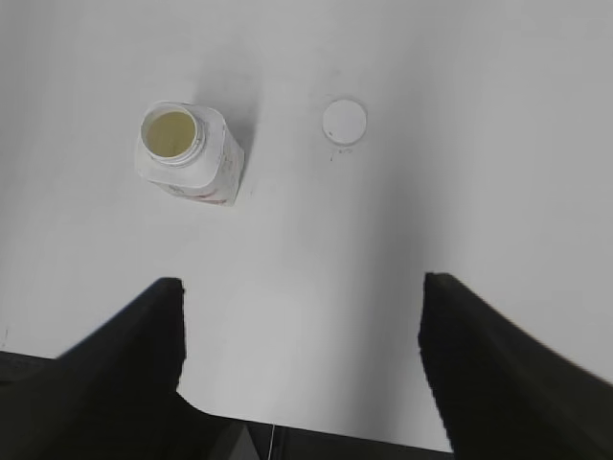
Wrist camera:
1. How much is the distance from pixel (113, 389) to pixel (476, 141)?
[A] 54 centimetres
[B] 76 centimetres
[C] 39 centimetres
C
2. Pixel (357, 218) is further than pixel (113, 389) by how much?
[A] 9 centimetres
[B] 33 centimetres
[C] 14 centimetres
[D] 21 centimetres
B
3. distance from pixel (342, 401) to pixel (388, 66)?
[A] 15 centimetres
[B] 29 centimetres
B
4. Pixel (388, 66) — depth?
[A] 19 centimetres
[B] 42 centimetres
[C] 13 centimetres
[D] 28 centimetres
B
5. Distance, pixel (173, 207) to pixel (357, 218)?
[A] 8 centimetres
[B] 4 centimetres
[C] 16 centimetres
C
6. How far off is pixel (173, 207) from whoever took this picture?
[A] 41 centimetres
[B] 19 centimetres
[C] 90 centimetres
A
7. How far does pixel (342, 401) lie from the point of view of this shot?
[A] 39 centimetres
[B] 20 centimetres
A
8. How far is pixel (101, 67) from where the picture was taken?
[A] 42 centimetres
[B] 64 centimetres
A
